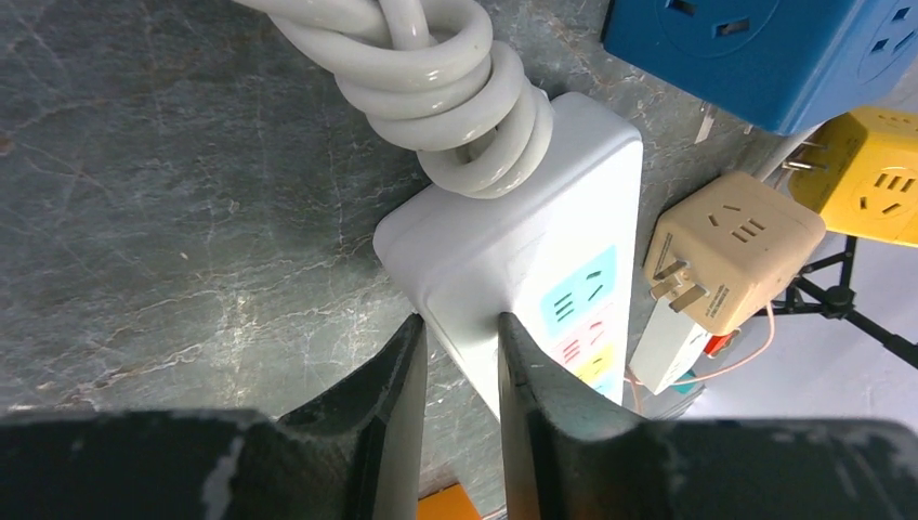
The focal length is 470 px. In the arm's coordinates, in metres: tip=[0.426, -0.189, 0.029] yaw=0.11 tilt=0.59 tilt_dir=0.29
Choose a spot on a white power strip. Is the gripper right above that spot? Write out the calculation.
White power strip: pixel (530, 228)
Where the gripper would land: (460, 320)
Gap right in the image ≈ 0.016 m
Gap up in the image ≈ 0.037 m
Image right, in the arm's axes = (cos(yaw), sin(yaw)) = (cos(0.11), sin(0.11)) = (0.994, 0.110)
Image up, in the arm's axes = (-sin(yaw), cos(yaw)) = (-0.110, 0.994)
Move = gap right × image right + gap up × image up = 0.016 × (0.994, 0.110) + 0.037 × (-0.110, 0.994) = (0.012, 0.039) m
New position = tip + move = (0.426, -0.189) + (0.012, 0.039) = (0.438, -0.150) m
Distance to move = √(0.012² + 0.039²) = 0.041 m
Lined up (within 0.02 m)? 0.041 ≥ 0.02, so no
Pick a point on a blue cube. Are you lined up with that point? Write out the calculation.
Blue cube: pixel (715, 43)
Where the gripper would land: (460, 320)
Gap right in the image ≈ 0.062 m
Gap up in the image ≈ 0.078 m
Image right, in the arm's axes = (cos(yaw), sin(yaw)) = (cos(0.11), sin(0.11)) = (0.994, 0.110)
Image up, in the arm's axes = (-sin(yaw), cos(yaw)) = (-0.110, 0.994)
Move = gap right × image right + gap up × image up = 0.062 × (0.994, 0.110) + 0.078 × (-0.110, 0.994) = (0.053, 0.084) m
New position = tip + move = (0.426, -0.189) + (0.053, 0.084) = (0.479, -0.105) m
Distance to move = √(0.053² + 0.084²) = 0.099 m
Lined up (within 0.02 m)? 0.099 ≥ 0.02, so no
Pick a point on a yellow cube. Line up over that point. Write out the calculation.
Yellow cube: pixel (870, 184)
Where the gripper would land: (460, 320)
Gap right in the image ≈ 0.245 m
Gap up in the image ≈ -0.029 m (as if seen from straight overhead; perspective puts the point's pixel above the landing spot)
Image right, in the arm's axes = (cos(yaw), sin(yaw)) = (cos(0.11), sin(0.11)) = (0.994, 0.110)
Image up, in the arm's axes = (-sin(yaw), cos(yaw)) = (-0.110, 0.994)
Move = gap right × image right + gap up × image up = 0.245 × (0.994, 0.110) + (-0.029) × (-0.110, 0.994) = (0.247, -0.002) m
New position = tip + move = (0.426, -0.189) + (0.247, -0.002) = (0.673, -0.191) m
Distance to move = √(0.247² + (-0.002)²) = 0.247 m
Already lined up (within 0.02 m)? 0.247 ≥ 0.02, so no
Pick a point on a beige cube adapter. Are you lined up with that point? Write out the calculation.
Beige cube adapter: pixel (736, 244)
Where the gripper would land: (460, 320)
Gap right in the image ≈ 0.143 m
Gap up in the image ≈ -0.029 m (as if seen from straight overhead; perspective puts the point's pixel above the landing spot)
Image right, in the arm's axes = (cos(yaw), sin(yaw)) = (cos(0.11), sin(0.11)) = (0.994, 0.110)
Image up, in the arm's axes = (-sin(yaw), cos(yaw)) = (-0.110, 0.994)
Move = gap right × image right + gap up × image up = 0.143 × (0.994, 0.110) + (-0.029) × (-0.110, 0.994) = (0.145, -0.013) m
New position = tip + move = (0.426, -0.189) + (0.145, -0.013) = (0.571, -0.202) m
Distance to move = √(0.145² + (-0.013)²) = 0.146 m
Lined up (within 0.02 m)? 0.146 ≥ 0.02, so no
